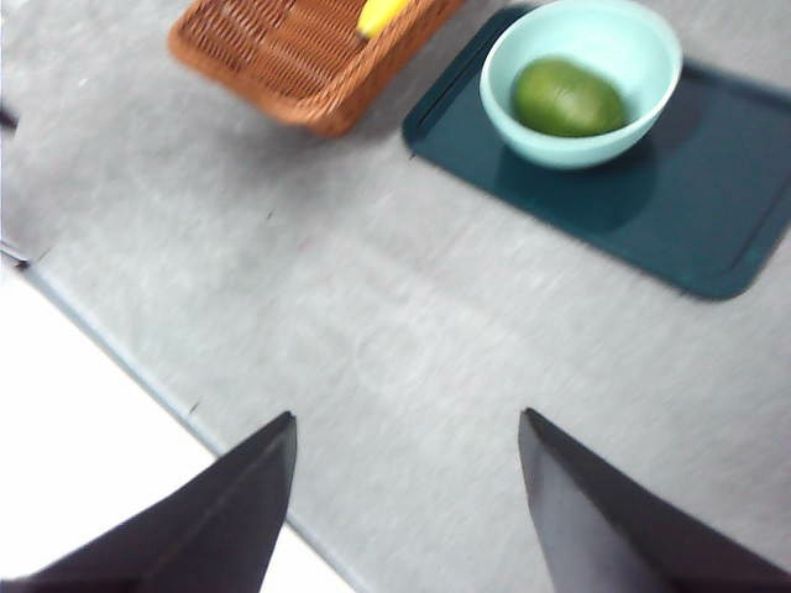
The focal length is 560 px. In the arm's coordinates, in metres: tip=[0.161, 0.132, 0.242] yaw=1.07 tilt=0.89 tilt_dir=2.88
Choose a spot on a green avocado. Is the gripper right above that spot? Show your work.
Green avocado: at (567, 98)
Where the gripper would land: (514, 526)
Offset right in the picture ≈ 0.060 m
Offset up in the picture ≈ 0.246 m
Picture right, in the arm's axes = (cos(yaw), sin(yaw)) = (cos(1.07), sin(1.07)) = (0.480, 0.877)
Picture up, in the arm's axes = (-sin(yaw), cos(yaw)) = (-0.877, 0.480)
Move = offset right × picture right + offset up × picture up = 0.060 × (0.480, 0.877) + 0.246 × (-0.877, 0.480) = (-0.187, 0.171) m
Target = tip + move = (0.161, 0.132) + (-0.187, 0.171) = (-0.026, 0.303) m
Length of the move = √((-0.187)² + 0.171²) = 0.253 m
Lined up (within 0.02 m)? 0.253 ≥ 0.02, so no
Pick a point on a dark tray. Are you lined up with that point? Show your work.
Dark tray: at (692, 199)
Where the gripper would land: (514, 526)
Offset right in the picture ≈ 0.132 m
Offset up in the picture ≈ 0.194 m
Picture right, in the arm's axes = (cos(yaw), sin(yaw)) = (cos(1.07), sin(1.07)) = (0.480, 0.877)
Picture up, in the arm's axes = (-sin(yaw), cos(yaw)) = (-0.877, 0.480)
Move = offset right × picture right + offset up × picture up = 0.132 × (0.480, 0.877) + 0.194 × (-0.877, 0.480) = (-0.107, 0.209) m
Target = tip + move = (0.161, 0.132) + (-0.107, 0.209) = (0.054, 0.341) m
Length of the move = √((-0.107)² + 0.209²) = 0.235 m
Lined up (within 0.02 m)? 0.235 ≥ 0.02, so no
